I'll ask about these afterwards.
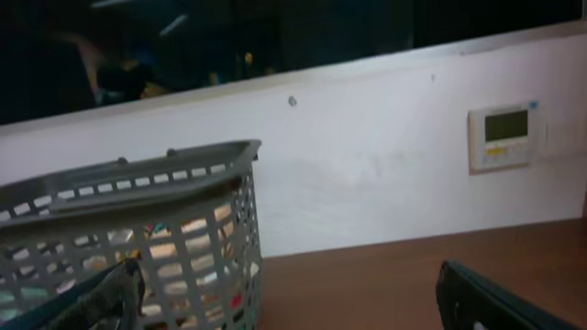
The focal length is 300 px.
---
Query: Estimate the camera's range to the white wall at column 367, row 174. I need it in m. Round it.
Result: 0.62
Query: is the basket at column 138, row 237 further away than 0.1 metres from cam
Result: yes
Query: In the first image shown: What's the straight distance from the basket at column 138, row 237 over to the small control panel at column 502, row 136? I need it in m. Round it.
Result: 0.64
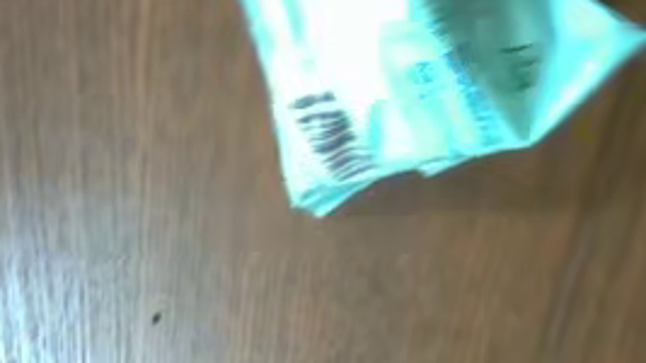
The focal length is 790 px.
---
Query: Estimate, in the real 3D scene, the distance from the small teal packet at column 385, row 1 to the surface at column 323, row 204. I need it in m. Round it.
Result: 0.06
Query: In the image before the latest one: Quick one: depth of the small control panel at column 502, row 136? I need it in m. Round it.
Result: 0.57
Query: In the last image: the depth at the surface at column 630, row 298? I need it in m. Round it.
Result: 0.19
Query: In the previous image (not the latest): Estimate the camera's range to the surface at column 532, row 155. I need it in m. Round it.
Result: 0.58
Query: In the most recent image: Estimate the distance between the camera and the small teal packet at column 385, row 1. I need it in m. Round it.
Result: 0.14
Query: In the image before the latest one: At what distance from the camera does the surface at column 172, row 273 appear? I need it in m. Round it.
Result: 0.31
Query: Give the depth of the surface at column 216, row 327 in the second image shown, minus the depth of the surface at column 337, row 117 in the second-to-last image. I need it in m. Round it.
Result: -0.38
